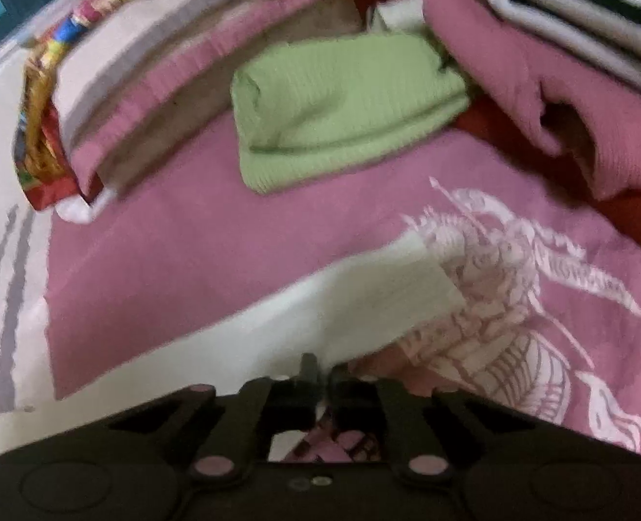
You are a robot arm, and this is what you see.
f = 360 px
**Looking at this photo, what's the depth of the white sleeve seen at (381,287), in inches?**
The depth is 7.1 in.

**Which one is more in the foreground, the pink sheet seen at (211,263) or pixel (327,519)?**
Pixel (327,519) is in front.

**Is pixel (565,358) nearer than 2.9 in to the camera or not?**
no

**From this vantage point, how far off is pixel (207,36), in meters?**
It's 0.343 m away.

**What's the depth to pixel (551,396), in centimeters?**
11.5 cm from the camera.

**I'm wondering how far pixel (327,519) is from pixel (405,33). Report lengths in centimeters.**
Close to 32.2 cm.

